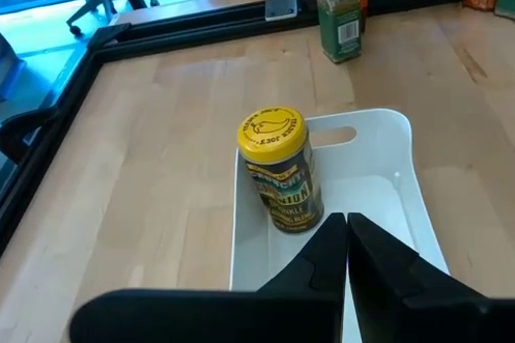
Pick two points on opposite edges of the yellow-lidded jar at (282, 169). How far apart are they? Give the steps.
Physical span ≈ 4.5 cm
Opposite edges: (253, 178), (313, 161)
Span in the image = √((313 - 253)² + (178 - 161)²) = 62 px
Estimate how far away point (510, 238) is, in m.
0.273
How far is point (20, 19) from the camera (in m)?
2.893
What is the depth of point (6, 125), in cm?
40.7
